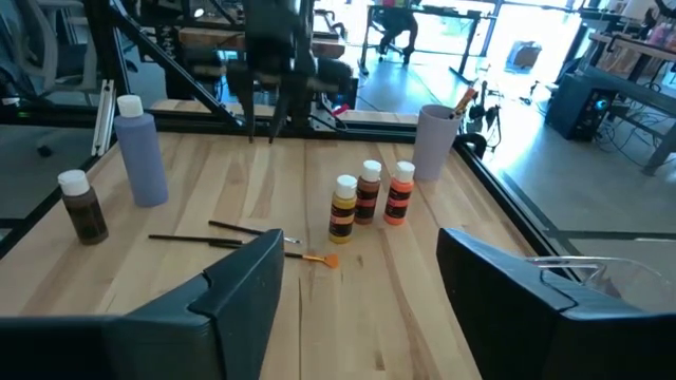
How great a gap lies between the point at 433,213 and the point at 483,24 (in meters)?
4.50

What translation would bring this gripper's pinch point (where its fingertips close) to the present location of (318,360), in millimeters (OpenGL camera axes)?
(-29, -159, -239)

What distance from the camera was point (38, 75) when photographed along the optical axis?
1.93m

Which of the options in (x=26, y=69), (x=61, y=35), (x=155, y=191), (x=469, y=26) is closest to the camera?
(x=155, y=191)

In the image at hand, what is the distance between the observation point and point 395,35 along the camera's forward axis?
3.97m

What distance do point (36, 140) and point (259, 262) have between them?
3001mm

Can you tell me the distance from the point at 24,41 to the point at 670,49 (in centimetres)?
440.6

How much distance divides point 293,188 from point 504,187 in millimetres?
398

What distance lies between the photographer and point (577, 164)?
272.5 cm

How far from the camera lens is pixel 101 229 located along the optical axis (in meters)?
0.45

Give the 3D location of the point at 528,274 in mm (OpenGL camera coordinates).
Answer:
(42, -19, -74)

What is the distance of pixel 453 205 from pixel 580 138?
10.839ft

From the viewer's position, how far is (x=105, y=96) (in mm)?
648

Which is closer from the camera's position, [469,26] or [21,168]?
[21,168]

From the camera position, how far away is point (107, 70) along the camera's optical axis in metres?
0.65

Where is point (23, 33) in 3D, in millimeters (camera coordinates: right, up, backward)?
(-1695, 831, -1843)

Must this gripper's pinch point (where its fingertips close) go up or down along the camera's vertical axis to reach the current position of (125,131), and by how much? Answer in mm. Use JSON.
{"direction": "up", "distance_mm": 92}

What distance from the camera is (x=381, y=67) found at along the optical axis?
4333 millimetres

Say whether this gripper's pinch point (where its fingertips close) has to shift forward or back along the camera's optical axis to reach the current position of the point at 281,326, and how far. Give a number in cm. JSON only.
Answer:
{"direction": "forward", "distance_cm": 26.7}

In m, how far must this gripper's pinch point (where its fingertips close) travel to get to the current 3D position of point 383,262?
0.38

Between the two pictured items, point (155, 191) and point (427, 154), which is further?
point (427, 154)

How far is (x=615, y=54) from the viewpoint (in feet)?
10.33

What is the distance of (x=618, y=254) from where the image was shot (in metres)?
1.84

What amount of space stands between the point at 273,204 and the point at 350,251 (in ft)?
0.51

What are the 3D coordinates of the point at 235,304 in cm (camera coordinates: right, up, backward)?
(-2.0, -2.3, -6.6)

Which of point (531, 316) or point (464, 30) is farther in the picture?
point (464, 30)

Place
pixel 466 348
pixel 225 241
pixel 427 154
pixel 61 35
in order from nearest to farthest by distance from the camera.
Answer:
pixel 466 348 → pixel 225 241 → pixel 427 154 → pixel 61 35
